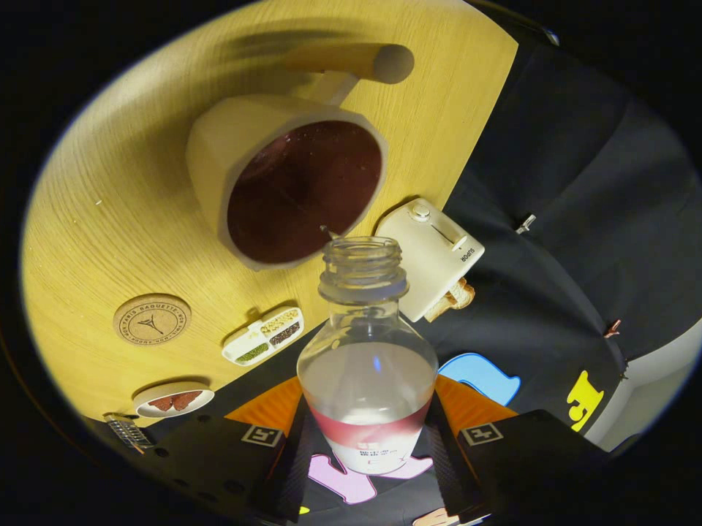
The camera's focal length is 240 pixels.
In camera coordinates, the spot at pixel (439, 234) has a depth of 14.0 inches.
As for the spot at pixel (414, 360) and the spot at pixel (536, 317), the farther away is the spot at pixel (536, 317).
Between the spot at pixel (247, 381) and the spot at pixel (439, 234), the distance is 24.7 inches.
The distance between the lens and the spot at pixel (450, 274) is 12.9 inches.
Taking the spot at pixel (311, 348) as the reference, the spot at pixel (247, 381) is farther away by 17.2 inches.
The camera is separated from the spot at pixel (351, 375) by 3.3 inches.
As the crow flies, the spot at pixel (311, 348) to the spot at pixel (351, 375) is 1.0 inches.
